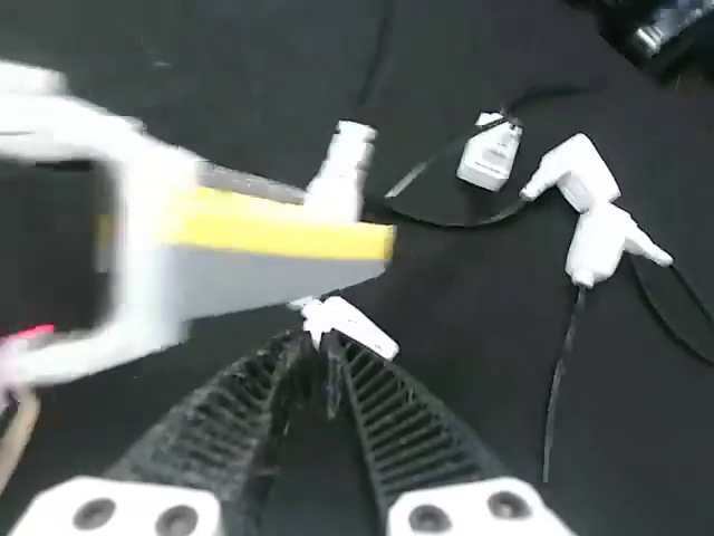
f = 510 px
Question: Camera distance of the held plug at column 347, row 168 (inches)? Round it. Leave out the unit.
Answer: 6

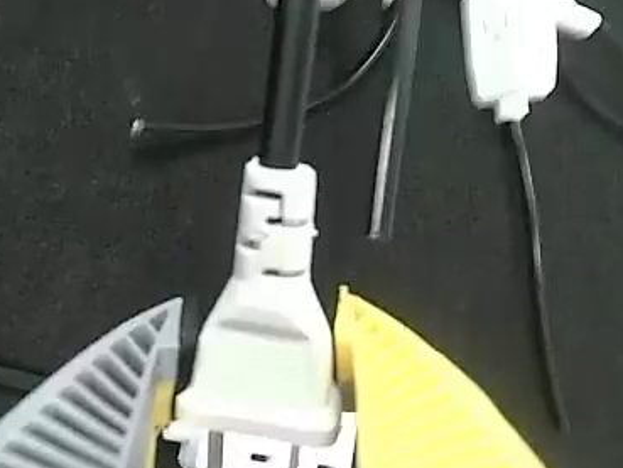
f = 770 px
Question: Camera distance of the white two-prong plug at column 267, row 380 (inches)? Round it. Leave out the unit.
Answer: 4

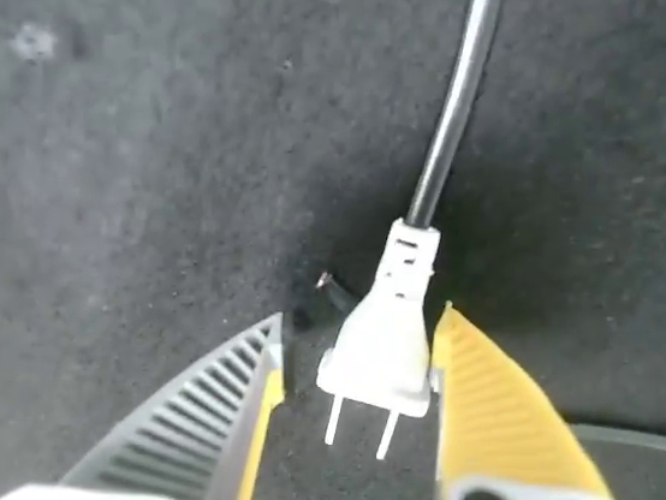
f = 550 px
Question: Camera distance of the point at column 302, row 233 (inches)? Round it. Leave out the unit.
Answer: 4

